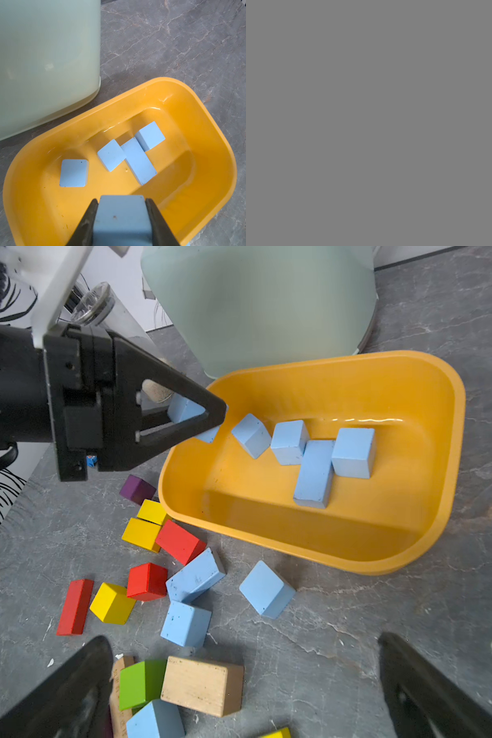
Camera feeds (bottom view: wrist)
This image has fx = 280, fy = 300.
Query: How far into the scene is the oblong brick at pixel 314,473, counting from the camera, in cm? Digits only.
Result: 26
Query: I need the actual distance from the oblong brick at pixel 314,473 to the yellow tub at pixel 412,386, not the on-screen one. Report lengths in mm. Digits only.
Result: 100
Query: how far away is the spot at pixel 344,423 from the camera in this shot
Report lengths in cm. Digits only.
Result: 28
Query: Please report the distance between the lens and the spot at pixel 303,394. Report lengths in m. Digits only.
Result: 0.28
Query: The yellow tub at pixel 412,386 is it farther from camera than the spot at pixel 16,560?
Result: No.
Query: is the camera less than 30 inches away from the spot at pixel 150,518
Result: Yes.
